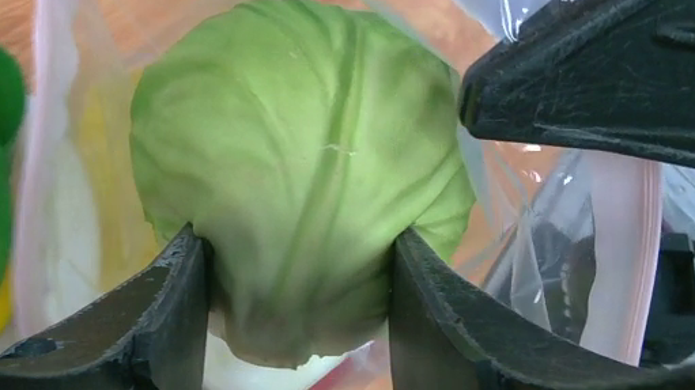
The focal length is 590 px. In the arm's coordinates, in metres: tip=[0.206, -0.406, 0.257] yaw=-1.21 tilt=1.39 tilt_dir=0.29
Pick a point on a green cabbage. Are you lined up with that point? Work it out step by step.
Green cabbage: pixel (297, 155)
Where the gripper would land if it went straight down: (304, 235)
Error right in the image ≈ -0.013 m
Error up in the image ≈ 0.005 m
Image right, in the arm's axes = (cos(yaw), sin(yaw)) = (cos(-1.21), sin(-1.21)) = (0.353, -0.936)
Image up, in the arm's axes = (-sin(yaw), cos(yaw)) = (0.936, 0.353)
Move = error right × image right + error up × image up = -0.013 × (0.353, -0.936) + 0.005 × (0.936, 0.353) = (0.000, 0.014) m
New position = tip + move = (0.206, -0.406) + (0.000, 0.014) = (0.206, -0.392) m
Distance to move = √(0.000² + 0.014²) = 0.014 m
Lined up (within 0.02 m)? 0.014 < 0.02, so yes
